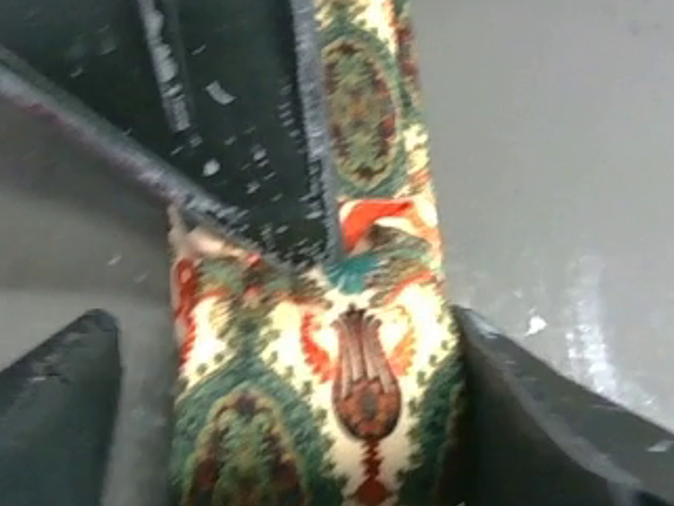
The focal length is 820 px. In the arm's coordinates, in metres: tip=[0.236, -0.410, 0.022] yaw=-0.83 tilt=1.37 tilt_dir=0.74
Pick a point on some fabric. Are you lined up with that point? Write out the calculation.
Fabric: at (320, 376)
Where the gripper would land if lowered straight down: (278, 331)
Error right in the picture: about 0.007 m
Error up in the picture: about -0.012 m
Picture right, in the arm's axes = (cos(yaw), sin(yaw)) = (cos(-0.83), sin(-0.83)) = (0.675, -0.738)
Picture up, in the arm's axes = (-sin(yaw), cos(yaw)) = (0.738, 0.675)
Move = error right * picture right + error up * picture up = 0.007 * (0.675, -0.738) + (-0.012) * (0.738, 0.675) = (-0.004, -0.013) m
Target = tip + move = (0.236, -0.410) + (-0.004, -0.013) = (0.232, -0.423) m
Distance to move = sqrt((-0.004)^2 + (-0.013)^2) = 0.014 m
Lined up (within 0.02 m)? 0.014 < 0.02, so yes
